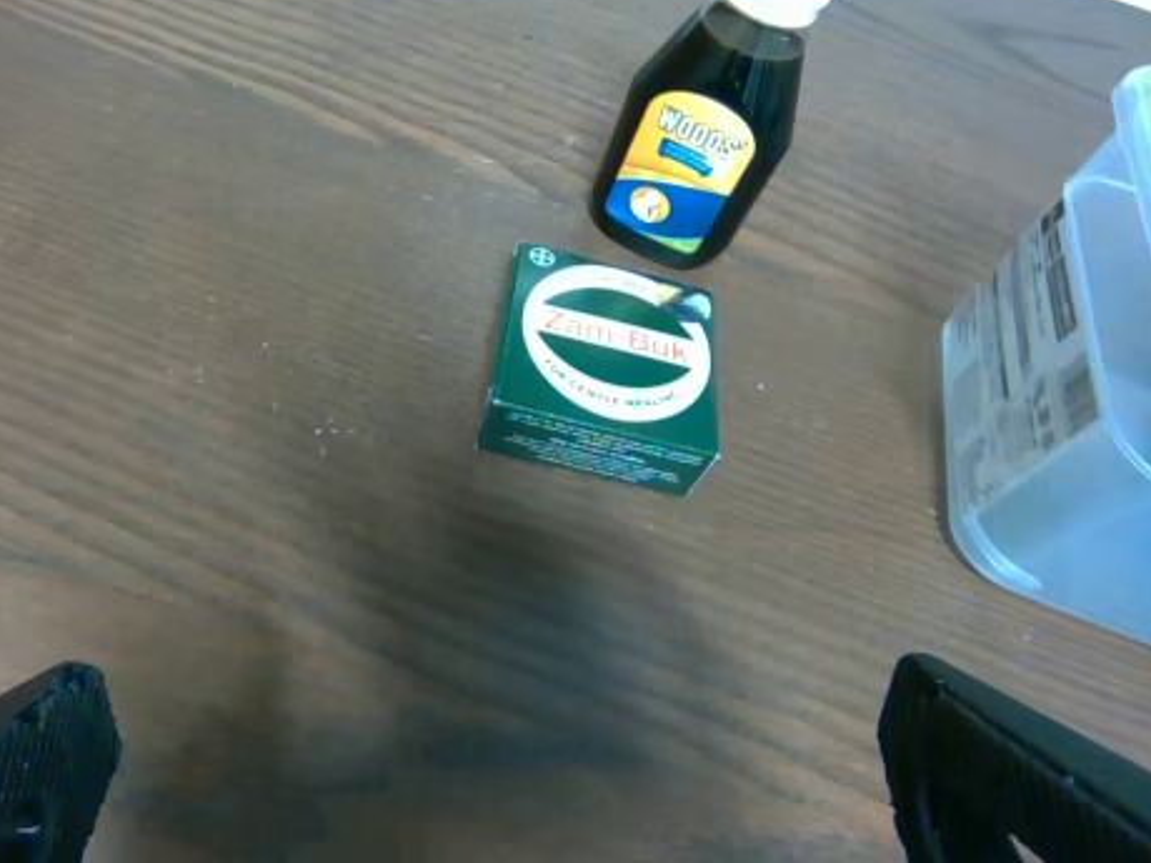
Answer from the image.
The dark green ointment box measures 62 mm across.
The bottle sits 248 mm from the camera.
